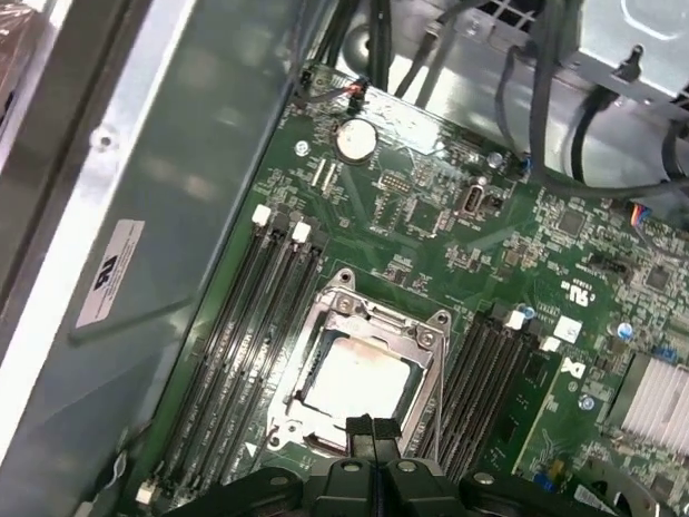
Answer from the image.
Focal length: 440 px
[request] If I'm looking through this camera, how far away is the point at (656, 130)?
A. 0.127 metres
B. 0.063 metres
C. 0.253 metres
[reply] C
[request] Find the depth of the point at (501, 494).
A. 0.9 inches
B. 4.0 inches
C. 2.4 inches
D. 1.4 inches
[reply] B
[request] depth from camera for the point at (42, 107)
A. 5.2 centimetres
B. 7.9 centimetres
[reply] B
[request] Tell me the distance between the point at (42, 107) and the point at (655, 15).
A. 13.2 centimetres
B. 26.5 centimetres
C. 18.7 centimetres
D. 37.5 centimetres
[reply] C
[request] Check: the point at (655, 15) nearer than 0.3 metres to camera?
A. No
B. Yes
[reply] B
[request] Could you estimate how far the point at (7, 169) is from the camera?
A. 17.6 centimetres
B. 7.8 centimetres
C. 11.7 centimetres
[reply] B
